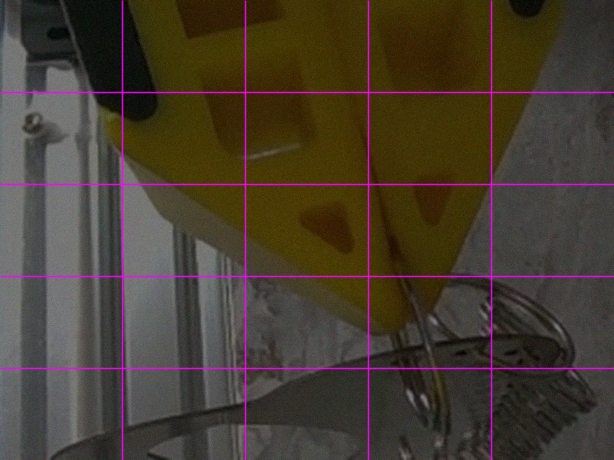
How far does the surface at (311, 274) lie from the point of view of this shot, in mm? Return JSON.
{"value_mm": 100}
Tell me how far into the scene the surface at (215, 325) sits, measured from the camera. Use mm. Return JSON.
{"value_mm": 372}
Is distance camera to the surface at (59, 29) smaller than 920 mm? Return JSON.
{"value": true}
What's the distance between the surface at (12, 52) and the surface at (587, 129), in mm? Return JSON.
{"value_mm": 254}
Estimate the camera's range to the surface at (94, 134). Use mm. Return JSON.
{"value_mm": 401}
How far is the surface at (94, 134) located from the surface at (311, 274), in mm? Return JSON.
{"value_mm": 317}
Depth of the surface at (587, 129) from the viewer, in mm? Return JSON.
{"value_mm": 388}
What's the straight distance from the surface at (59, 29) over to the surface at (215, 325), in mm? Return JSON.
{"value_mm": 148}
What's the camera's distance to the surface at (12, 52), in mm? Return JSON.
{"value_mm": 415}
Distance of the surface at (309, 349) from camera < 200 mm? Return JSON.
{"value": false}
